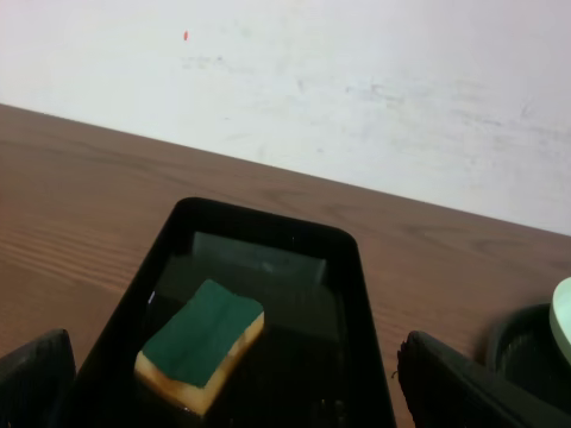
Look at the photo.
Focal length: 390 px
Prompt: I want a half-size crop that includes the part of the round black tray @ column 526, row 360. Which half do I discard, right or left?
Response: left

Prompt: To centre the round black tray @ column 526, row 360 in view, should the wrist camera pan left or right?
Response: right

